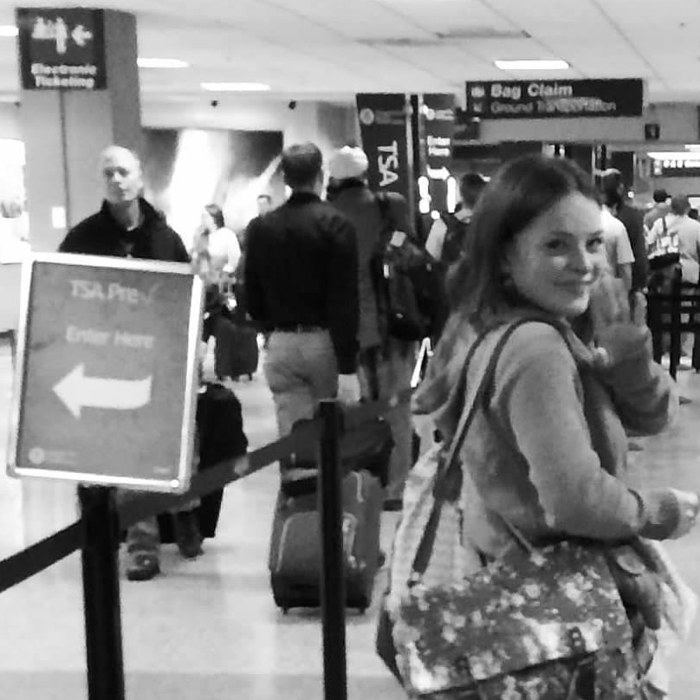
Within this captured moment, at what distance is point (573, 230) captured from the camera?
2.89 meters

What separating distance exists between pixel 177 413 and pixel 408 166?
70.2ft

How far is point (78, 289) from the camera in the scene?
4.32 metres

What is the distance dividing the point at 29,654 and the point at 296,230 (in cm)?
235

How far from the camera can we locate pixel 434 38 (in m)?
19.0

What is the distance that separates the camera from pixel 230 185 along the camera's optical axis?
31.8m

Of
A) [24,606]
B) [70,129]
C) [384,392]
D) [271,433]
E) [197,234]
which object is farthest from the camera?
[197,234]

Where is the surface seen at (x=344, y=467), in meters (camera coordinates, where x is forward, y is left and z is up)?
(7.00, 0.02, -0.46)

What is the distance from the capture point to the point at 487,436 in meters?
2.79

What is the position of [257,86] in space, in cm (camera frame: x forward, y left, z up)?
(2685, 139, 397)

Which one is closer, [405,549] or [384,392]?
[405,549]

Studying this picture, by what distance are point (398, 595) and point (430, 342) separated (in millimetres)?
7957

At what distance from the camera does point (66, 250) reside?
24.7ft

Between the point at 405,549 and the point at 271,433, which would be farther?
the point at 271,433

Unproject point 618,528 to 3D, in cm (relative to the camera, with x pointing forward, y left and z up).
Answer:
(274, -41, -27)

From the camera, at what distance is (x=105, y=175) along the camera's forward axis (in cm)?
746

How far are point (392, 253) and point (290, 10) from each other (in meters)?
7.53

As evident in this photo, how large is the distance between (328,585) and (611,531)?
2026mm

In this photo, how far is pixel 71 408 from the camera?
431cm

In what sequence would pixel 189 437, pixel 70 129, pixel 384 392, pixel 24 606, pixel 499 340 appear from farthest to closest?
pixel 70 129 > pixel 384 392 > pixel 24 606 > pixel 189 437 > pixel 499 340

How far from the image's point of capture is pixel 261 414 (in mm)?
12864

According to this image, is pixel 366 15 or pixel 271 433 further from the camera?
pixel 366 15

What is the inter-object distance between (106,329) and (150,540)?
11.0 feet
